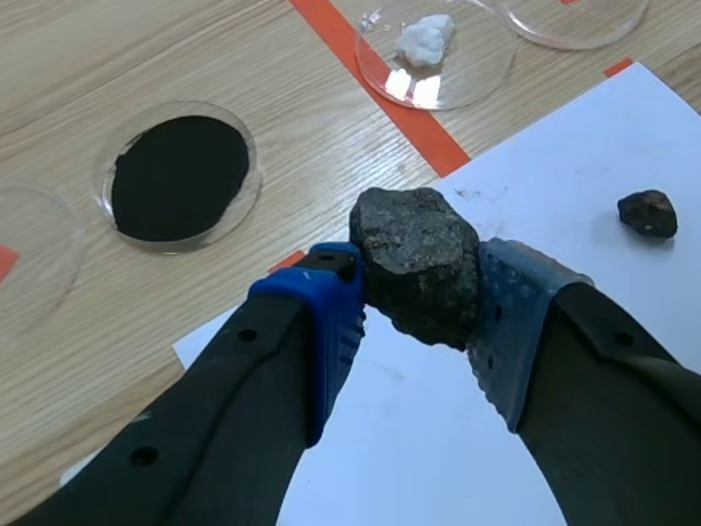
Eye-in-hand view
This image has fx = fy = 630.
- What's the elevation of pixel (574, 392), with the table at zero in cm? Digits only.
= 17.2
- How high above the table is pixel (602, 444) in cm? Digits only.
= 17.6
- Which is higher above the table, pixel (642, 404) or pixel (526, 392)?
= pixel (642, 404)
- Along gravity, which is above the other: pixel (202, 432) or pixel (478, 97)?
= pixel (202, 432)
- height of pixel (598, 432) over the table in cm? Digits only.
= 17.6
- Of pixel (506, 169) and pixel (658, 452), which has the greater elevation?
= pixel (658, 452)
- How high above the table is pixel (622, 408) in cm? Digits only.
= 18.3
